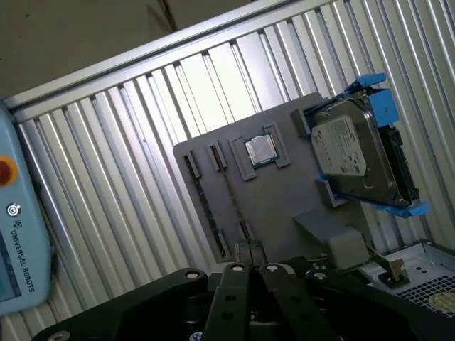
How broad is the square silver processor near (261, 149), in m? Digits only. 0.033
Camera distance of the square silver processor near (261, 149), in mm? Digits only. 352
